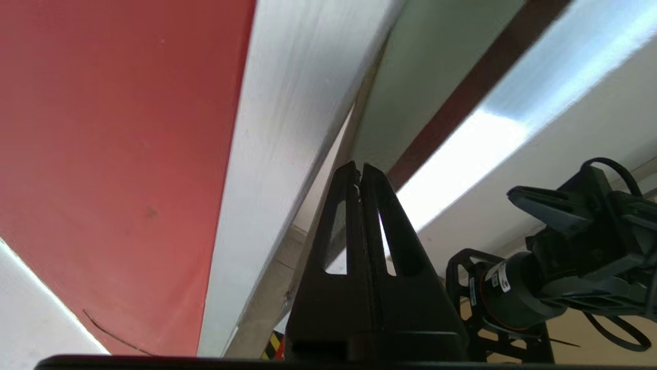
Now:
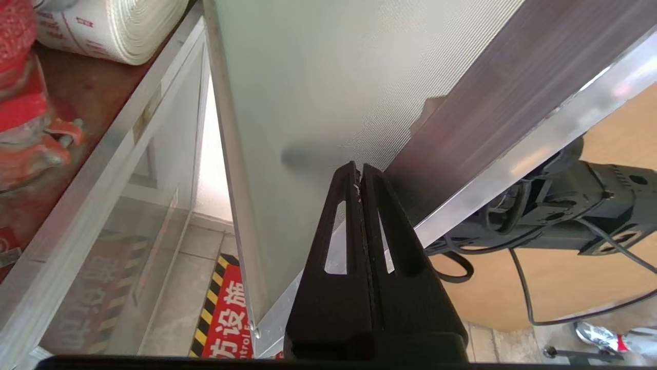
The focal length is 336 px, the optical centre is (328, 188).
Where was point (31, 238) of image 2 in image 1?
hidden
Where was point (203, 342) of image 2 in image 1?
[275, 344]
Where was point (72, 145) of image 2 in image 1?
hidden
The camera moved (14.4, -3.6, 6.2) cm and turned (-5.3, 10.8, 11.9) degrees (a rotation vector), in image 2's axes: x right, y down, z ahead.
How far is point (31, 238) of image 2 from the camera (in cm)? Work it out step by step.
In image 1: hidden, so can't triangulate
Estimated depth ≈ 32.1 cm
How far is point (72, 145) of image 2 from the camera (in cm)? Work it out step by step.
In image 1: hidden, so can't triangulate
Estimated depth ≈ 37.8 cm
